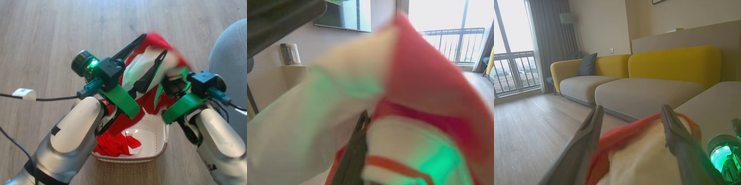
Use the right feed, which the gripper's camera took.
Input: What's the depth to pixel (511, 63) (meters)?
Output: It's roughly 3.336 m from the lens.
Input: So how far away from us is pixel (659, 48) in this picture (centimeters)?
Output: Around 183.9 cm.
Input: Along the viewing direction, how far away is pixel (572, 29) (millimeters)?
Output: 3621 mm.
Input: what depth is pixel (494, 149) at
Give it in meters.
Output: I'd estimate 1.445 m.
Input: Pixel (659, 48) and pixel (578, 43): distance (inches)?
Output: 95.8 in or so.
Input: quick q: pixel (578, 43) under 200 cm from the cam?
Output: No.
